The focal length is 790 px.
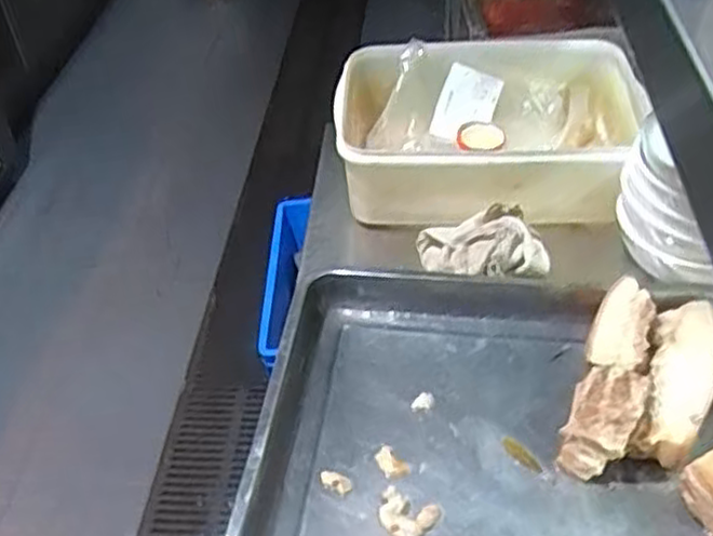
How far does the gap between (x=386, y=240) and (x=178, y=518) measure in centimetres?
96.6

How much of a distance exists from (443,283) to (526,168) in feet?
0.585

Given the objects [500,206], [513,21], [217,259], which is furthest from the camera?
[217,259]

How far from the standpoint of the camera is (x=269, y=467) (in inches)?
29.89

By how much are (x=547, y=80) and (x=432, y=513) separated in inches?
25.98

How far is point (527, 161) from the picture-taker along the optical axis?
3.085ft

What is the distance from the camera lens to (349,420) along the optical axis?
0.798m

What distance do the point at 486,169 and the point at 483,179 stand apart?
1.8 cm

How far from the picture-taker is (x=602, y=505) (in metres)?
0.716

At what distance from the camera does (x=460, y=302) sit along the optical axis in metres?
0.890

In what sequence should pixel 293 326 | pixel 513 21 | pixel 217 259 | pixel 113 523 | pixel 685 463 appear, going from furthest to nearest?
pixel 217 259 → pixel 113 523 → pixel 513 21 → pixel 293 326 → pixel 685 463

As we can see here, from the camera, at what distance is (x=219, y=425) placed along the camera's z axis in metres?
1.815

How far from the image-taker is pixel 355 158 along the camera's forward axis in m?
0.952

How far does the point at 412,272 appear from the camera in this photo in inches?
35.50

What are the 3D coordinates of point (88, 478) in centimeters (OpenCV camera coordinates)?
(-61.8, 48.4, 180.9)

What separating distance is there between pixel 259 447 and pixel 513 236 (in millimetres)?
386

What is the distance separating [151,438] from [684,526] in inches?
56.46

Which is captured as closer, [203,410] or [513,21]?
[513,21]

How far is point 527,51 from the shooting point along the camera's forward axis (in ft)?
3.665

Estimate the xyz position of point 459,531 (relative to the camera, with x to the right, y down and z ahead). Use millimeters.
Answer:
(92, 233, 697)

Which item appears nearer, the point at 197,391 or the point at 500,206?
the point at 500,206

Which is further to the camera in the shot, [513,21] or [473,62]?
[513,21]

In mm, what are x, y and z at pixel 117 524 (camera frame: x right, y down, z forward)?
(-511, 548, 1676)
